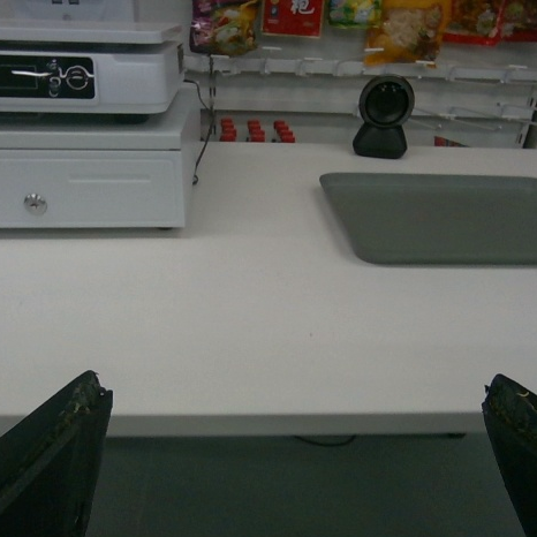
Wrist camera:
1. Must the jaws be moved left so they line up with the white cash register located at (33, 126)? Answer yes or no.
yes
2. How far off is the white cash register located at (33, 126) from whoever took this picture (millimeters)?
441
